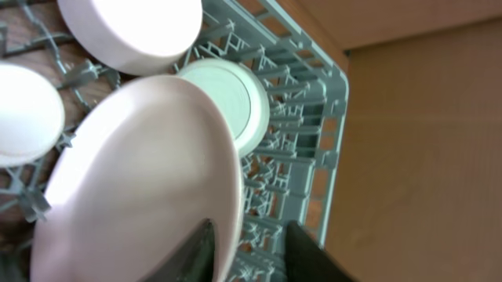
Query: How far off are the gripper fingertips from the grey dish rack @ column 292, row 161?
A) 355 mm
B) 109 mm
C) 196 mm
Result: A
Query: For alignment with the white bowl @ column 136, row 34, what lateral step should the arm take?
A) left by 89 mm
B) right by 89 mm
Result: A
Query: Would the gripper still be short of the white dish @ column 230, row 84 after advancing 100 mm in the direction it points?
A) No
B) Yes
Result: B
Query: On the wrist camera, does the arm need to shift up or down to be pointed dead at the white dish @ column 230, row 84?
A) up
B) down
Result: A
